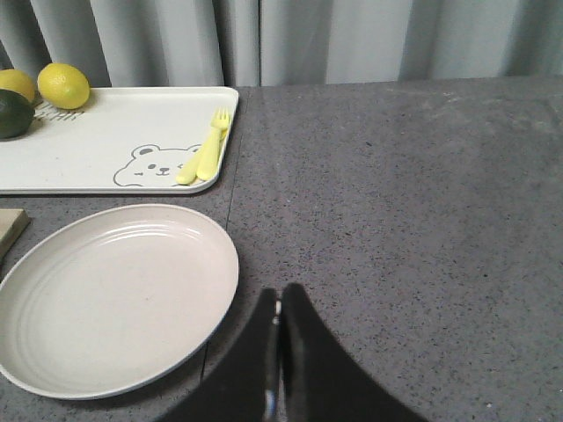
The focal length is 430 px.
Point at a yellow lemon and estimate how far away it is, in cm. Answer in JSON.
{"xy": [63, 85], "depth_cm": 61.6}
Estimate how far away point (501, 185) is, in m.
0.476
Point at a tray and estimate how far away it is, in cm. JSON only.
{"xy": [100, 147], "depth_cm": 57.3}
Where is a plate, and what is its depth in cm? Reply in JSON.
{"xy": [124, 292], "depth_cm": 38.2}
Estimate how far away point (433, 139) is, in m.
0.559
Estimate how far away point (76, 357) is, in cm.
33.4
